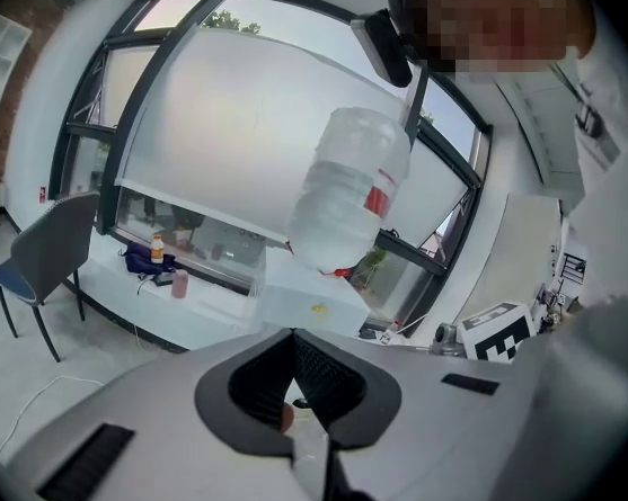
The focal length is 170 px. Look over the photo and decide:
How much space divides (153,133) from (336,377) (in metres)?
1.364

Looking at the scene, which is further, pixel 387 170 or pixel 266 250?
pixel 266 250

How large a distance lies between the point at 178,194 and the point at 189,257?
415 mm

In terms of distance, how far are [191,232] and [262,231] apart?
46.8 cm

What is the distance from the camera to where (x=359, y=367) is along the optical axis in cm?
6.5

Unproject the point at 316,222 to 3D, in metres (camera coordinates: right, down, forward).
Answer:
(0.006, -0.064, 0.384)

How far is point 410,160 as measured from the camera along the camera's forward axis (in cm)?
107.6

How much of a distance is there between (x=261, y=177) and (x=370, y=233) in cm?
73.8

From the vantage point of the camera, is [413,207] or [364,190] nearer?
[364,190]

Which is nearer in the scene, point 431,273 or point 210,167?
point 210,167

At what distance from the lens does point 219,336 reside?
72.2cm

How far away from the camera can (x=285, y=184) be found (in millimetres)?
918

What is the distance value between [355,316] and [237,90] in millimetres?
1245

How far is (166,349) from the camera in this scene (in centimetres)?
68.9

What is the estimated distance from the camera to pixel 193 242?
3.063ft

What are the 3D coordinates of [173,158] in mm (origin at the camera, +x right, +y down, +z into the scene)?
(-818, -545, 725)

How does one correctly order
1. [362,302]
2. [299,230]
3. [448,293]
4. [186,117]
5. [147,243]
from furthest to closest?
[448,293] → [147,243] → [186,117] → [362,302] → [299,230]

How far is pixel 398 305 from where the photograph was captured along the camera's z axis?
1.566 metres

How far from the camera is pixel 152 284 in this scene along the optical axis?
2.112 feet

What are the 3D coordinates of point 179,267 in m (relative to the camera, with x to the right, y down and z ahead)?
(-0.811, 0.111, 0.854)

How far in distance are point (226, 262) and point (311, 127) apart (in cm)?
98.9

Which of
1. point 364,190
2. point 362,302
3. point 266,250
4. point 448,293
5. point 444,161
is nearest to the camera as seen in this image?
point 364,190

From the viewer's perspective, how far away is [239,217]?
92.4cm
